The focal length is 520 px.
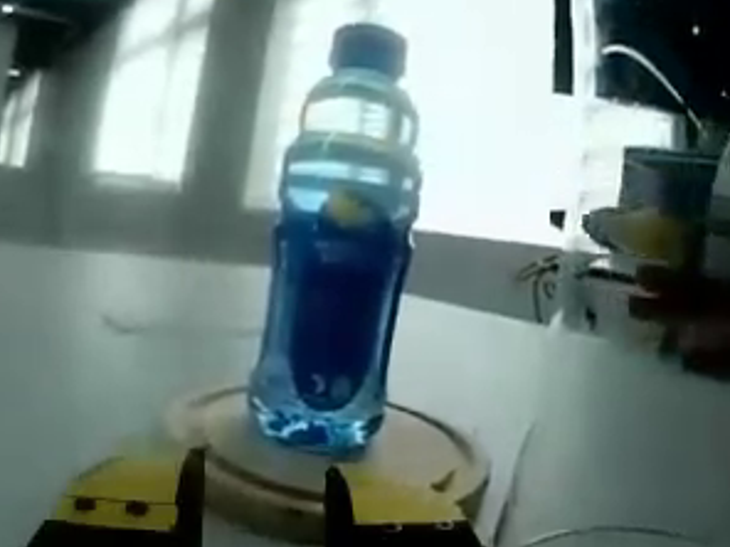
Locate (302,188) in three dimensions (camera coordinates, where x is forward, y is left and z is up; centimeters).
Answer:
(22.9, 2.8, 3.8)

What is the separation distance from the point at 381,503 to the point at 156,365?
332 mm

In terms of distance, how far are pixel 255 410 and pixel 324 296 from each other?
0.236ft

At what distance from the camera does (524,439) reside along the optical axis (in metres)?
0.353

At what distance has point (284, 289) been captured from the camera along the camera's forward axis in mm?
239

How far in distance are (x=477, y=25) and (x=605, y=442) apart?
5.228 ft

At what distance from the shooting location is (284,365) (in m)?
0.239

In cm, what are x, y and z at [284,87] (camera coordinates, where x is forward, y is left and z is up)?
(224.7, 35.2, 84.5)

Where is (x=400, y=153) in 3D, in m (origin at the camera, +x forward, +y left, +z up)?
(0.231, -0.017, 0.053)

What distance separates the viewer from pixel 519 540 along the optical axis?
211mm

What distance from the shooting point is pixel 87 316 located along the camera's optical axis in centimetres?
48.7

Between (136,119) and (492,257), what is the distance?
2783 millimetres

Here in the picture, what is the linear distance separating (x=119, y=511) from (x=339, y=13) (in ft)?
7.514

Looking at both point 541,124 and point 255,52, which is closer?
point 541,124

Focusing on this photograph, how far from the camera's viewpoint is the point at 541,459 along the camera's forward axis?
315 mm

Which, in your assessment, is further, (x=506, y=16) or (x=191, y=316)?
(x=506, y=16)

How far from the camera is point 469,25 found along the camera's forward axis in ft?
5.350

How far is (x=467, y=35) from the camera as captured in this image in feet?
5.375

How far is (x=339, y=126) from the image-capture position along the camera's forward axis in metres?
0.224

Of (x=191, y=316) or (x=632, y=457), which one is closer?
(x=632, y=457)

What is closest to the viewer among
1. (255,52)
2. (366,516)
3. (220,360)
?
(366,516)

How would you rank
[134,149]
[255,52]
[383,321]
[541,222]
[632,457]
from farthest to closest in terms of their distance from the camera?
[134,149], [255,52], [541,222], [632,457], [383,321]

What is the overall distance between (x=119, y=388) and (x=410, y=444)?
0.638 ft
